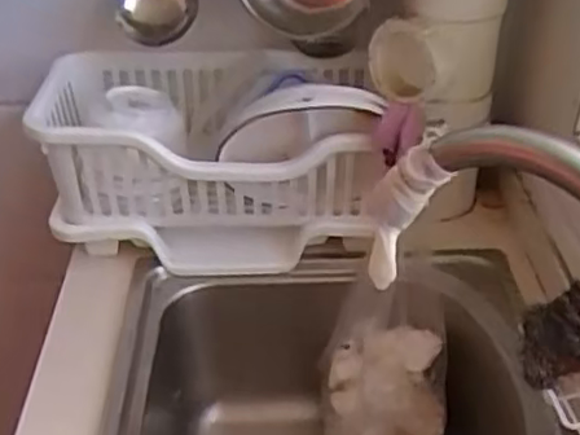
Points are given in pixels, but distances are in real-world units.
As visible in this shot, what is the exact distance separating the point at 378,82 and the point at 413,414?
15.42 inches

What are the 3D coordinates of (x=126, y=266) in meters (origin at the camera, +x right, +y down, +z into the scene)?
(-0.196, 0.060, 0.918)

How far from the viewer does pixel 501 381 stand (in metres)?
0.800

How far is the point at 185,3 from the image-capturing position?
0.942 metres

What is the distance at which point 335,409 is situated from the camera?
887mm

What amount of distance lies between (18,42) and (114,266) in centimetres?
37.8

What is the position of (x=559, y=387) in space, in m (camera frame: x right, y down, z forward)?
(0.229, 0.145, 0.629)

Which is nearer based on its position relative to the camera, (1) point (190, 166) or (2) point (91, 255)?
(1) point (190, 166)

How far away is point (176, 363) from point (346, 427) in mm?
230

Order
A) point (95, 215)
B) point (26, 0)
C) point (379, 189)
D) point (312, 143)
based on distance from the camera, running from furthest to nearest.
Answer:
point (26, 0), point (95, 215), point (312, 143), point (379, 189)

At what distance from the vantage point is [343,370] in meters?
0.888

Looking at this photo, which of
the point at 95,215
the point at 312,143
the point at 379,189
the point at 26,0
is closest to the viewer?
the point at 379,189

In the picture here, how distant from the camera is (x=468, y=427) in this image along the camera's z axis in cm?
86.0

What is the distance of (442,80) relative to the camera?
85.8cm

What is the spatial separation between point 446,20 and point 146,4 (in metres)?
0.347

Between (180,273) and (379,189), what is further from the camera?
(180,273)

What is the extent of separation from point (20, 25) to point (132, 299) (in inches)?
17.08

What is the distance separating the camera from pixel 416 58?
2.773 ft

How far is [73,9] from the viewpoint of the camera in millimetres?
999

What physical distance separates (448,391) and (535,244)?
0.699 ft

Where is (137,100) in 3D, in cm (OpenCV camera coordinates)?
(-17.8, -13.6, 91.7)

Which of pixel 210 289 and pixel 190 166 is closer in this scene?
pixel 190 166

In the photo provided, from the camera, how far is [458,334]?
0.846 m
